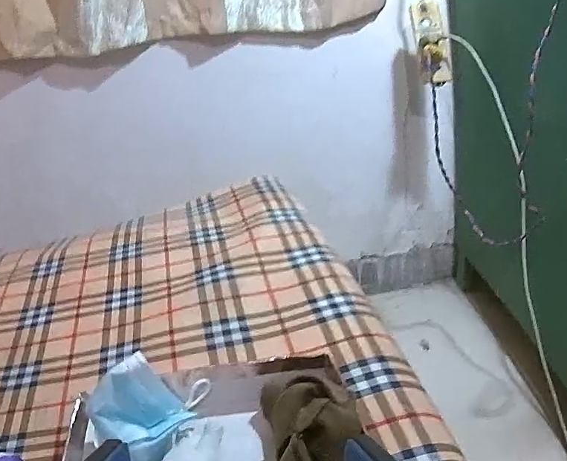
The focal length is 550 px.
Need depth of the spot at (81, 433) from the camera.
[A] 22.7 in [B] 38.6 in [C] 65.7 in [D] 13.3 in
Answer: [D] 13.3 in
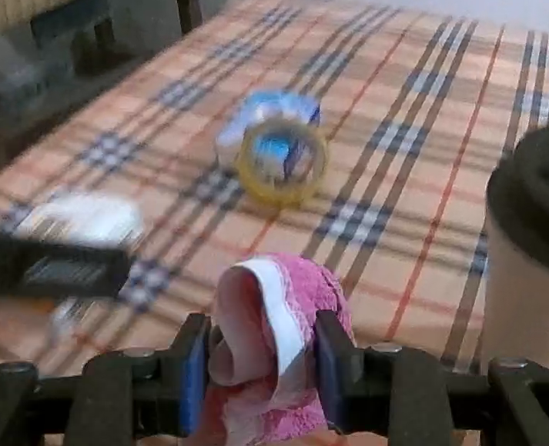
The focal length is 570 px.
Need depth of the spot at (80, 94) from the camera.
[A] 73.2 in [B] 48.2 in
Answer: [B] 48.2 in
